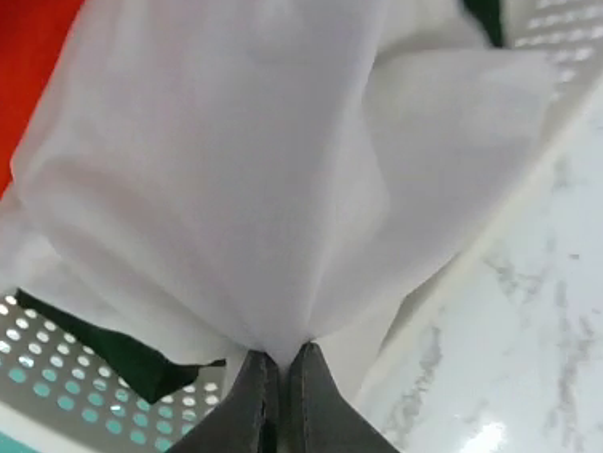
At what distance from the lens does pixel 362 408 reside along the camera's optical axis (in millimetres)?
364

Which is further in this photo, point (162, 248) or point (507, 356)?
point (507, 356)

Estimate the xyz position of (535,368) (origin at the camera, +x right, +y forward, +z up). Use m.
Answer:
(0.144, 0.382, -0.088)

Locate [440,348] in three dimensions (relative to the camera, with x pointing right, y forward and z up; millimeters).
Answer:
(82, 368, -72)

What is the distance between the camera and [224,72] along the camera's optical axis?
17.5 centimetres

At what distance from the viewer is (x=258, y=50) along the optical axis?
0.175 m

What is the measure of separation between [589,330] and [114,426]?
0.286 m

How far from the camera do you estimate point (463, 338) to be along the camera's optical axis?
1.212ft

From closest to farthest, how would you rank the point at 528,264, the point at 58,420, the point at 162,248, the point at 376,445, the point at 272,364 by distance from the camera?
the point at 376,445, the point at 272,364, the point at 162,248, the point at 58,420, the point at 528,264

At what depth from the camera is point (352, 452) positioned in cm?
8.0

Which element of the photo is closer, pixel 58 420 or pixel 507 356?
pixel 58 420

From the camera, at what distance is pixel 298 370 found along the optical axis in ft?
0.389

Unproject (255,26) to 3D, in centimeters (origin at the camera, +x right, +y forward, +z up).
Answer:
(-1.3, 17.7, 5.5)

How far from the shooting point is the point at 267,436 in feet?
0.284

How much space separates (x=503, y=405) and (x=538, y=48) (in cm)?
21.0

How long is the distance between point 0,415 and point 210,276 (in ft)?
0.463

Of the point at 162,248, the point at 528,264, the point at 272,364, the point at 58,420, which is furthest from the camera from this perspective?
the point at 528,264

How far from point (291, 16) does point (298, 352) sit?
0.097 m

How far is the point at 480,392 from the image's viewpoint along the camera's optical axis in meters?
0.378

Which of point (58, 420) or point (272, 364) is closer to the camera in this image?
point (272, 364)

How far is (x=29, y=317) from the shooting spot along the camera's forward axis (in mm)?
296

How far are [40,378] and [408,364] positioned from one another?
0.666 feet

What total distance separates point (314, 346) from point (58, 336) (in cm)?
20.7
